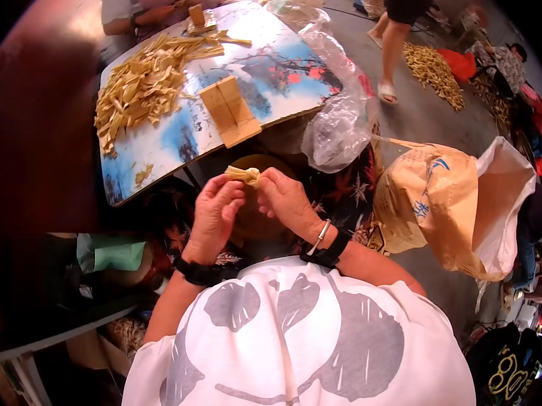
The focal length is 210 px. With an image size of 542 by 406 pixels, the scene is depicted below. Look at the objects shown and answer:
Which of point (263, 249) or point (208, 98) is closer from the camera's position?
point (208, 98)

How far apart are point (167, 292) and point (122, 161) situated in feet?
1.02

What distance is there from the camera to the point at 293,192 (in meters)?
0.33

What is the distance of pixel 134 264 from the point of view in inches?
25.31

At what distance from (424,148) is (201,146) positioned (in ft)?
1.80

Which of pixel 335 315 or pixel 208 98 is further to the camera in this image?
pixel 208 98

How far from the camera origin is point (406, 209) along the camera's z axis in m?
0.55

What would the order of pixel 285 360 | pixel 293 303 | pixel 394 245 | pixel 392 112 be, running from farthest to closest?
pixel 392 112 > pixel 394 245 > pixel 293 303 > pixel 285 360

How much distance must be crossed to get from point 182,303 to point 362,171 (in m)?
0.42

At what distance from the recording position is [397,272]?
281mm

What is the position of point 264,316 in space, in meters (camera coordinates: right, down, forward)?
(-0.006, 0.123, 0.203)

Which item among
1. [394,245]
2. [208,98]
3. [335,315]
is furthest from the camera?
[394,245]

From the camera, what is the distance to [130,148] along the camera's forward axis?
1.269 ft

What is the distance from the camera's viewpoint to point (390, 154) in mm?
854

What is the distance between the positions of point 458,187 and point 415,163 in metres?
0.37

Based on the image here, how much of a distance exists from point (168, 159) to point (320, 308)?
1.226ft

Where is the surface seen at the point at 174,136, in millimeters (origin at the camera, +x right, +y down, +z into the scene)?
(-198, -142, 388)

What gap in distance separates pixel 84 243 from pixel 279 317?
0.76 m

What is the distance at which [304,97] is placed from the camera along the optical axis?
0.39 meters

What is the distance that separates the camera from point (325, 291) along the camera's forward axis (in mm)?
239

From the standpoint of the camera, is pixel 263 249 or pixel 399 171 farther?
pixel 263 249

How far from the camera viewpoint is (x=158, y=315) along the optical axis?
276 millimetres

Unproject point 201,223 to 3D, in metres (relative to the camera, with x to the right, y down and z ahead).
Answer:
(-0.111, 0.032, 0.319)
